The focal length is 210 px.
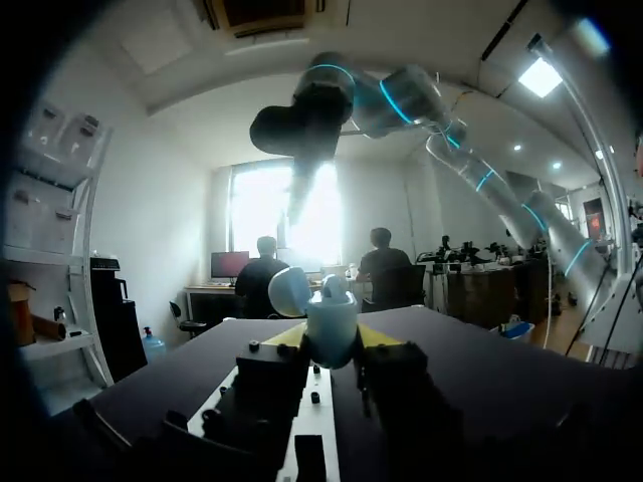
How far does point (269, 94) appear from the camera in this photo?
61.80 inches

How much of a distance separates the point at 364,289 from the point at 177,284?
2095 mm

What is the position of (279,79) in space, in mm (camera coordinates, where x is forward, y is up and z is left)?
(1394, 1455, 449)

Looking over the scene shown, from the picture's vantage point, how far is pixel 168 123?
1.472 meters

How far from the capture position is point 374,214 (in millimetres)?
2889

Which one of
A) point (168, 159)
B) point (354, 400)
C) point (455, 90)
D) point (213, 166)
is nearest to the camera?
point (354, 400)

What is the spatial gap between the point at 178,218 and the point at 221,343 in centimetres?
224.0

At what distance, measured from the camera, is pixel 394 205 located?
2.934m

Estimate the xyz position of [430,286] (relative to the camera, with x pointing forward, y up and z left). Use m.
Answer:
(2.288, -0.490, -1.184)

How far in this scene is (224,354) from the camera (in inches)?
13.65

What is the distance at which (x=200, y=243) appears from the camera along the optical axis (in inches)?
95.95

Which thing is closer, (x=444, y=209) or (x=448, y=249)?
(x=448, y=249)

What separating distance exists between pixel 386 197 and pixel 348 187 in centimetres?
57.3

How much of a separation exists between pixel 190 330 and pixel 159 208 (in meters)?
1.269

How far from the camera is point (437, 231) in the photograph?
109.05 inches

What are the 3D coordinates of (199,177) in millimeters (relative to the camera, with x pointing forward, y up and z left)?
(2378, 934, 1797)

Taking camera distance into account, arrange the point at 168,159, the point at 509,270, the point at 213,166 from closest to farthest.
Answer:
the point at 509,270 < the point at 168,159 < the point at 213,166

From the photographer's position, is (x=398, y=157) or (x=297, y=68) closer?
(x=297, y=68)

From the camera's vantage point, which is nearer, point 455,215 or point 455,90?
point 455,90

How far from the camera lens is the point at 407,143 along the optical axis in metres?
2.599

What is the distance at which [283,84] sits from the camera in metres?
1.467

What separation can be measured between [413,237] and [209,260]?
9.689 ft

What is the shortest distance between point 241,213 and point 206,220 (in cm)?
53.5
